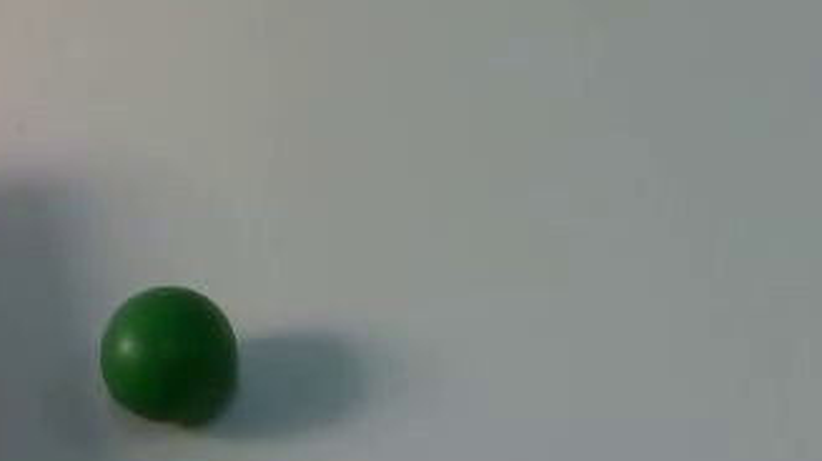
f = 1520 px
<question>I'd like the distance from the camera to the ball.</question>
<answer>0.474 m.</answer>
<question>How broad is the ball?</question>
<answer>0.043 m.</answer>
